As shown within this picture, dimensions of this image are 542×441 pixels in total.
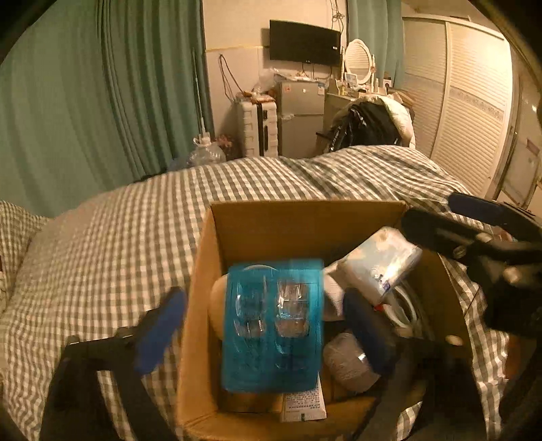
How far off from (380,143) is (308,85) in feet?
2.769

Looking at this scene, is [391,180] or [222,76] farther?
[222,76]

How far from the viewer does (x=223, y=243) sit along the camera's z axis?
0.216 meters

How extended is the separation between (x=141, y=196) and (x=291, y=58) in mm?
1869

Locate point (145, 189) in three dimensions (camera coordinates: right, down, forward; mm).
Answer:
(-255, -94, 396)

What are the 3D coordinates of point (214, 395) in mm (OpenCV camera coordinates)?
(-41, 137, 133)

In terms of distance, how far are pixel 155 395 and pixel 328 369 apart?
19.1cm

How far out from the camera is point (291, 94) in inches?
53.25

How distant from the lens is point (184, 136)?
174.5 cm

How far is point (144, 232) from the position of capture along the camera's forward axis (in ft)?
1.005

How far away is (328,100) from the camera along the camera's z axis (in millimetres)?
1587

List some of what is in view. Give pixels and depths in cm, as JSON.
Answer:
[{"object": "white tube", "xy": [305, 400], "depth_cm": 11.3}, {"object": "open cardboard box", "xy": [305, 217], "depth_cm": 19.8}, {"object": "grey checked bed cover", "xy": [101, 257], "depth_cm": 27.4}, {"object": "roll", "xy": [349, 359], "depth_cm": 14.2}]

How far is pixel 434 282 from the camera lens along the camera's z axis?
0.142 m

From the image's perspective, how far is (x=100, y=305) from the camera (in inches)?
8.62

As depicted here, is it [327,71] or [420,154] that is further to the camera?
[327,71]

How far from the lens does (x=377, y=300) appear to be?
0.476 ft

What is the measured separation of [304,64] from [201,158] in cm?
134.5

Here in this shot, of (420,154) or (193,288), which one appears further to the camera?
(420,154)
